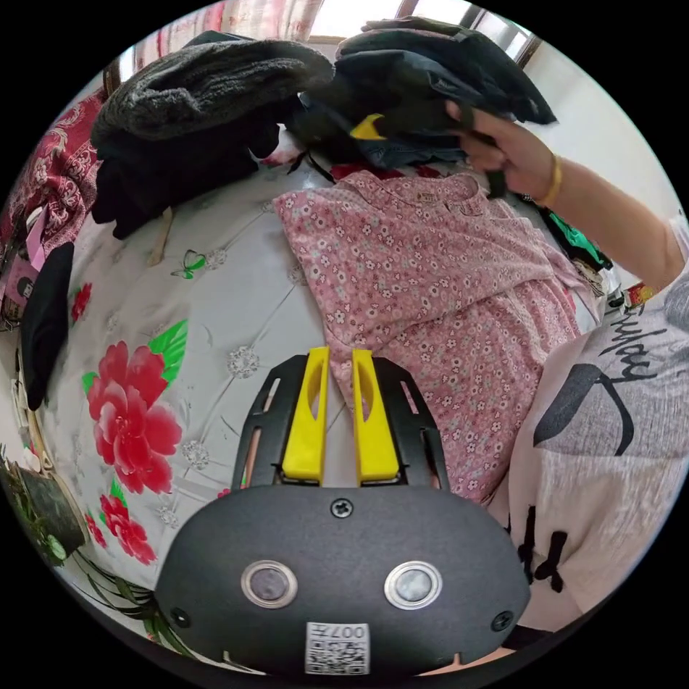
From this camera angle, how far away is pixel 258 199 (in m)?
0.301

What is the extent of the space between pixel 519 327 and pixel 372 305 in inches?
11.49

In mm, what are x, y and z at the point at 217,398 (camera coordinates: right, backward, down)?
(-156, -218, 66)

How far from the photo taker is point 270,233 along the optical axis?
284 millimetres

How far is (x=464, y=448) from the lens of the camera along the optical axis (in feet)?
0.781

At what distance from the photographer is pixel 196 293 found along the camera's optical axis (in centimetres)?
24.4

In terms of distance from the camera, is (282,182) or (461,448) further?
(282,182)

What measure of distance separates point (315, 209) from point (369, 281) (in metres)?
0.133

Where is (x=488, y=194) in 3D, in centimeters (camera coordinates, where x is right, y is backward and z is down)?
(38.2, -37.4, -40.5)

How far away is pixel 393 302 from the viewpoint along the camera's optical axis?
26.3 centimetres

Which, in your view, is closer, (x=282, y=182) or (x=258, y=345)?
(x=258, y=345)

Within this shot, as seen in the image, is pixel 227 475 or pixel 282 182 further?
pixel 282 182

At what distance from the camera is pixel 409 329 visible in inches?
10.71

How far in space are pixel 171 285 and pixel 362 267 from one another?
0.964 ft

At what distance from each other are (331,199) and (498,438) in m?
0.463

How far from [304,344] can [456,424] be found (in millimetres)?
233

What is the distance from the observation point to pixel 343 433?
0.759 ft

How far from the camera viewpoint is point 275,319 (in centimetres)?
25.2

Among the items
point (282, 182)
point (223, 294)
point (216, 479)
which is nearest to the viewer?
point (216, 479)

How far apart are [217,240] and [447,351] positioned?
1.297ft

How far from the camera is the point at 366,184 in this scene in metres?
0.293

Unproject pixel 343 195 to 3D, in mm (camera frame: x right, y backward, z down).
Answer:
(-3, -289, -247)

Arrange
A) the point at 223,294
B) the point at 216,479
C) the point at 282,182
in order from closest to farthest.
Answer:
the point at 216,479 → the point at 223,294 → the point at 282,182
